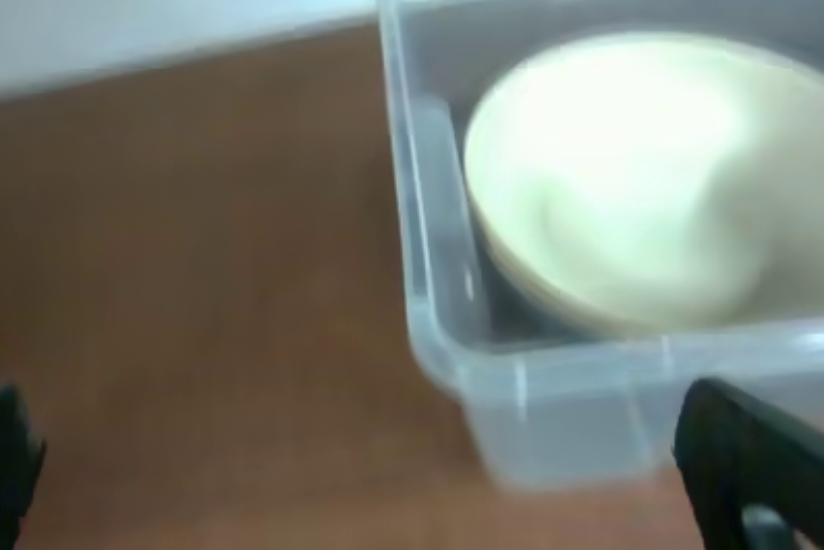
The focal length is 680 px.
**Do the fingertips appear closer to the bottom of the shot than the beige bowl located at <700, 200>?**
yes

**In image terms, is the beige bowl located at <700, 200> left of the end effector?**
no

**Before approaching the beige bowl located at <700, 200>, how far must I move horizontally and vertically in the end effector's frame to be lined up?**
right: 18.4 centimeters / down: 10.0 centimeters

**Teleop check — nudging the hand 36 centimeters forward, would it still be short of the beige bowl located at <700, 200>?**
no

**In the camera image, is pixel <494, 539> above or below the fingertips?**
below

